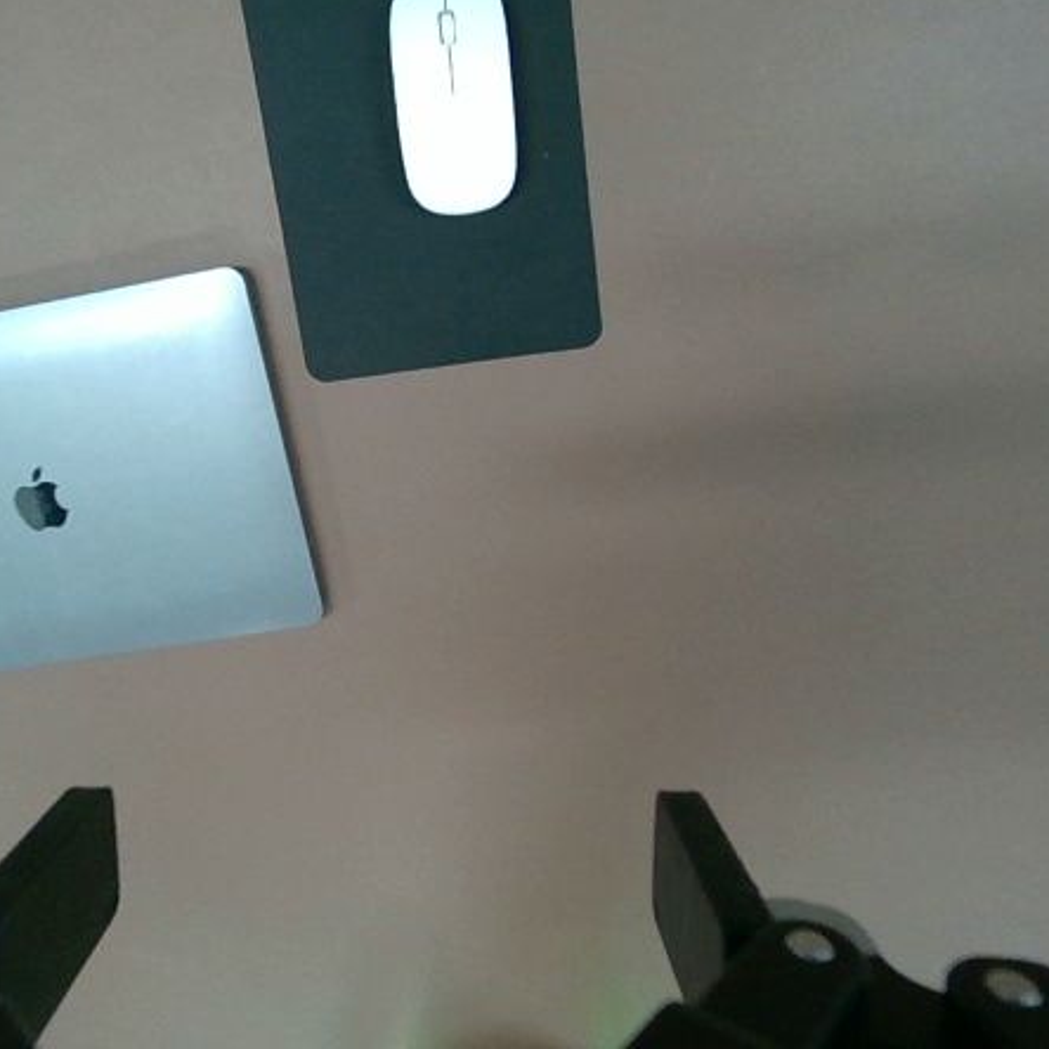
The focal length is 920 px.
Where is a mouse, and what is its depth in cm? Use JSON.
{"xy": [447, 22], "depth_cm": 44.0}
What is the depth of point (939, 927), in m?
0.60
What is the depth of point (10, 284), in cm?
50.6
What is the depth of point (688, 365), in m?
0.50
